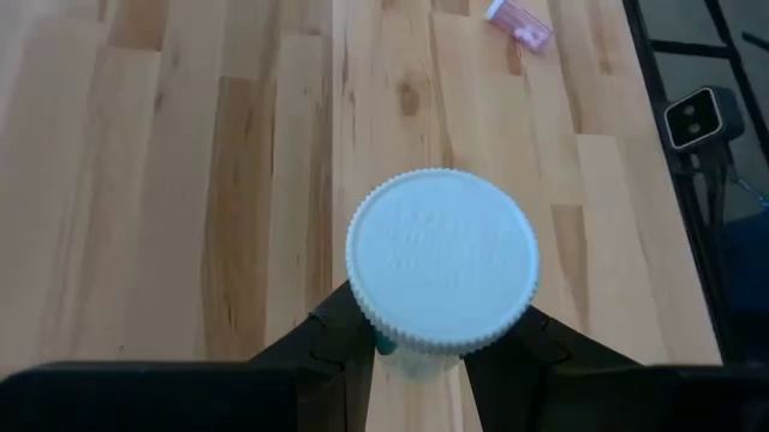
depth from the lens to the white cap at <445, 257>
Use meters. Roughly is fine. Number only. 0.06
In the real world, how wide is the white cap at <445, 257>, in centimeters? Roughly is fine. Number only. 3
